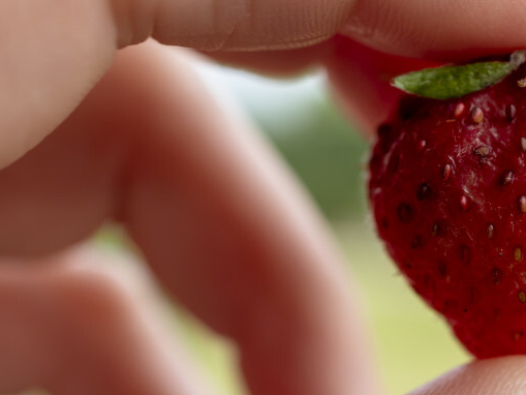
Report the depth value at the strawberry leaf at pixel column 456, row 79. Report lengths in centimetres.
12.8
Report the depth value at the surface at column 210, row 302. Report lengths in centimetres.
16.8
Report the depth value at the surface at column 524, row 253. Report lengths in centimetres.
12.5
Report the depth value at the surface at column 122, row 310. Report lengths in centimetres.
18.1
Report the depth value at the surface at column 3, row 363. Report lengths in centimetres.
17.6
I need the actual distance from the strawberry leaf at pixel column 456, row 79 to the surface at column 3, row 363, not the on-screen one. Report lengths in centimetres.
7.8
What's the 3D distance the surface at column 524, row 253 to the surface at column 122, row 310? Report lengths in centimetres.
7.4
